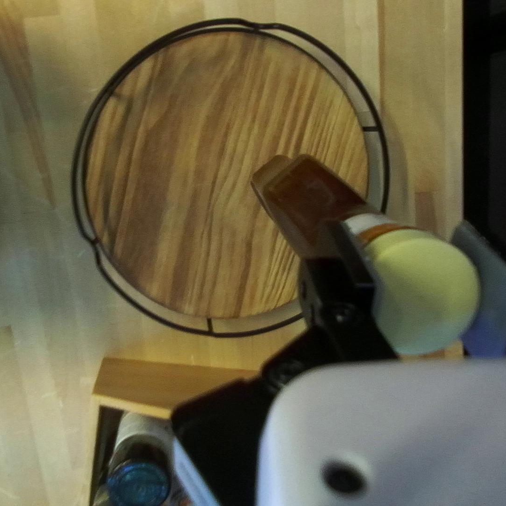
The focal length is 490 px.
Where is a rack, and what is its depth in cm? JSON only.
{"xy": [178, 188], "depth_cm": 39.2}
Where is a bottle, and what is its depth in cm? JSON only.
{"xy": [310, 198], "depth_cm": 21.8}
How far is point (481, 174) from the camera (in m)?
0.619
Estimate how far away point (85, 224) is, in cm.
41.5
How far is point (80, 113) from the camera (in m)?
0.398
